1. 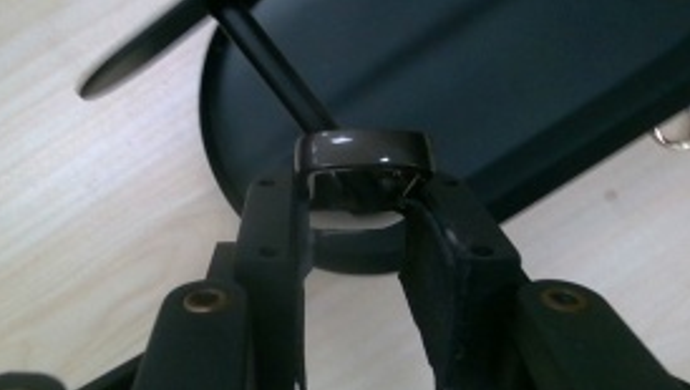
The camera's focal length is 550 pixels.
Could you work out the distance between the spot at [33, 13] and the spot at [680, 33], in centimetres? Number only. 30.6
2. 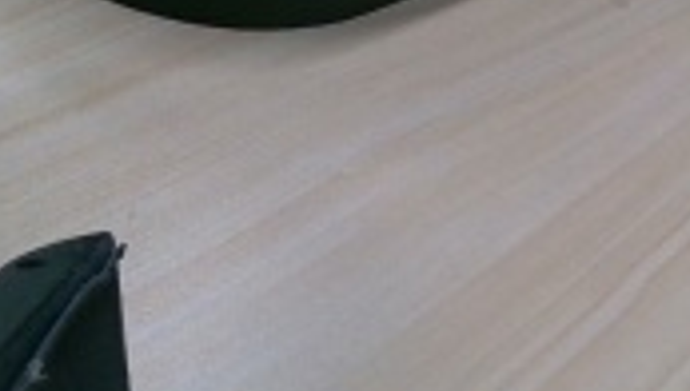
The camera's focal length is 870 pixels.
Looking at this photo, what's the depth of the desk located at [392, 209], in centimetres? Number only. 20.0
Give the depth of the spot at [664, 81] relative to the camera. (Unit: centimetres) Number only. 25.7
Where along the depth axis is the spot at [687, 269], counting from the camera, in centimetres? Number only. 21.5
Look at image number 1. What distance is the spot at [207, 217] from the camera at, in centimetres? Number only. 26.7
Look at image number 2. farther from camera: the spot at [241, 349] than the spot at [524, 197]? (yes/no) no
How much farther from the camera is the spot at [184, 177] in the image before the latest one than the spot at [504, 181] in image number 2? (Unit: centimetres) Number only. 4.7
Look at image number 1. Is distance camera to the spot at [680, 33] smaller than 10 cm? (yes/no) no
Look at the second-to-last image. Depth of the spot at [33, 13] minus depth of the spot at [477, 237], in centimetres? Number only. 15.5
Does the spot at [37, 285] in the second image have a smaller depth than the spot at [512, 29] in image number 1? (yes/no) yes
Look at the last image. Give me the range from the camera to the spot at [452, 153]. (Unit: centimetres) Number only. 21.6
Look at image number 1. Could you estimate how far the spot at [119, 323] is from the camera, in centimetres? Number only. 27.4
